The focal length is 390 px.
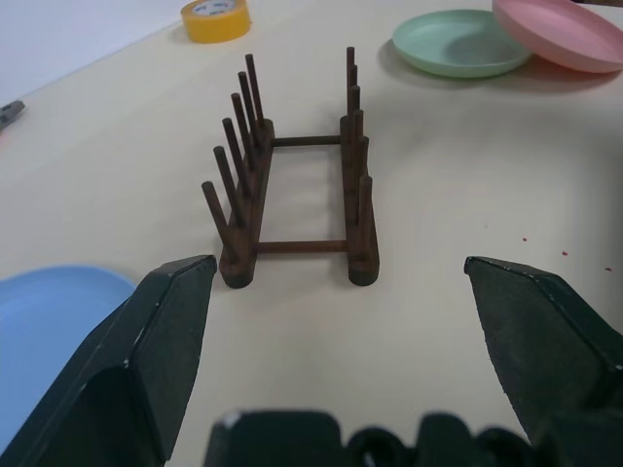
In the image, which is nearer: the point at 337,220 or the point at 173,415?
the point at 173,415

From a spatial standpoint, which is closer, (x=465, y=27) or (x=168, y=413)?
(x=168, y=413)

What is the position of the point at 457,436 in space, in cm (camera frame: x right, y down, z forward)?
(2.0, 2.8, 5.2)

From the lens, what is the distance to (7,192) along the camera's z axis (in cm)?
40.1

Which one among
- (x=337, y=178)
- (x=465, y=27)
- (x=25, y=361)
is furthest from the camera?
(x=465, y=27)

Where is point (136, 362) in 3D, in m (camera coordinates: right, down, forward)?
(-0.027, 0.020, 0.060)

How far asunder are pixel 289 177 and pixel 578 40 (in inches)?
17.08

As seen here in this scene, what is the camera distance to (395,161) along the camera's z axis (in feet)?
1.20

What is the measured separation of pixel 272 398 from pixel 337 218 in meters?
0.16

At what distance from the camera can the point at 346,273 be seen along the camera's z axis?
28.8cm

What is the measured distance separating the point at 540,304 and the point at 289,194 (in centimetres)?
29.5

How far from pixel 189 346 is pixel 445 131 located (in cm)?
37.0

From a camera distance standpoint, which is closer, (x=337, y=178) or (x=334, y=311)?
(x=334, y=311)

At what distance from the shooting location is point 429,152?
1.210ft

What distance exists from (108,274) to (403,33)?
0.49 meters

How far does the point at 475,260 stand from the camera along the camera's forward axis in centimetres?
10.1

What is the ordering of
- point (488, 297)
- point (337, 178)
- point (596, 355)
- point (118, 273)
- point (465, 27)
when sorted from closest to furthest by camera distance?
point (596, 355), point (488, 297), point (118, 273), point (337, 178), point (465, 27)

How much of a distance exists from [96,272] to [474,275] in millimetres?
280

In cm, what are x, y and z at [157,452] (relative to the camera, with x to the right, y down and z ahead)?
(-2.8, 3.9, 6.8)

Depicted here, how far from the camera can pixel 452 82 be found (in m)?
0.45

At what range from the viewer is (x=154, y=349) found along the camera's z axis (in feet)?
0.21

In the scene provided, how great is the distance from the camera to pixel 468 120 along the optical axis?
397mm

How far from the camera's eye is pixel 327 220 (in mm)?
329
